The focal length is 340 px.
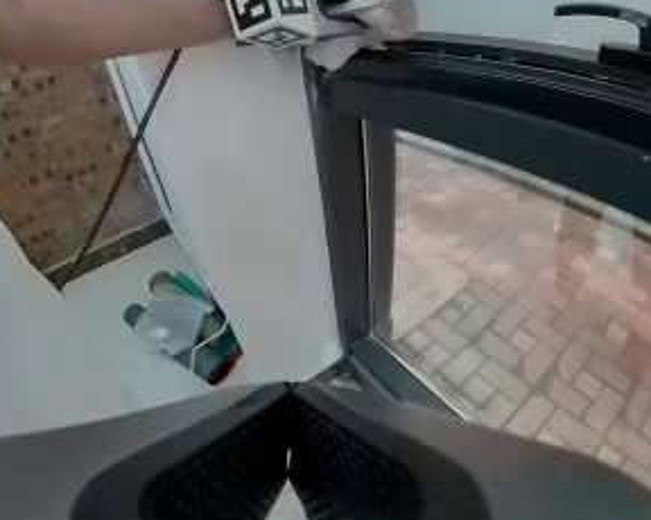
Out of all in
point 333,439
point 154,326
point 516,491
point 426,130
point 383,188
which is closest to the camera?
point 516,491

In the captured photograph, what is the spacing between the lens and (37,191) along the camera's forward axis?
123.3cm

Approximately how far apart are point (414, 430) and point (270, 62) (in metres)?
0.53

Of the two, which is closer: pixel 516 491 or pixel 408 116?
pixel 516 491

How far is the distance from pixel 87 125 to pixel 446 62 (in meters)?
1.54

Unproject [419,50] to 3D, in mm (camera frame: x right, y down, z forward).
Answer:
(148, -313, 454)

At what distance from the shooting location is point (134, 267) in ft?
5.11

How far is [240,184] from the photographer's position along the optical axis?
55.9cm

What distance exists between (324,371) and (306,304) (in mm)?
306

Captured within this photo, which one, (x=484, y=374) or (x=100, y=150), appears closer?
(x=484, y=374)

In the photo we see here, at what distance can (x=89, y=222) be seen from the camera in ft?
4.80

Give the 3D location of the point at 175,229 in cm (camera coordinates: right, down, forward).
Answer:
(-73.0, -14.1, 155.3)

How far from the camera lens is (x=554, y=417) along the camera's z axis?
94.6 centimetres

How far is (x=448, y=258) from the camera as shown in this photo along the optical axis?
4.918 ft

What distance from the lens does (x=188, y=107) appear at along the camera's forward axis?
17.35 inches

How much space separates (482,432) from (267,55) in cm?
53.6

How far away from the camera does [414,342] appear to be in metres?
1.22

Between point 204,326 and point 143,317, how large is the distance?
0.28m

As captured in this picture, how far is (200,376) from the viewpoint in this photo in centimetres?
108.3

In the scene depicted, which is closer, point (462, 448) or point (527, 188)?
point (462, 448)

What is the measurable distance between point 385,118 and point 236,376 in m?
0.95

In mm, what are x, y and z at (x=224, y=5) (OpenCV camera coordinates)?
(-113, -295, 321)

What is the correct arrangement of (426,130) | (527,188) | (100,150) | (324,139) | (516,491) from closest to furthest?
1. (516,491)
2. (426,130)
3. (324,139)
4. (100,150)
5. (527,188)
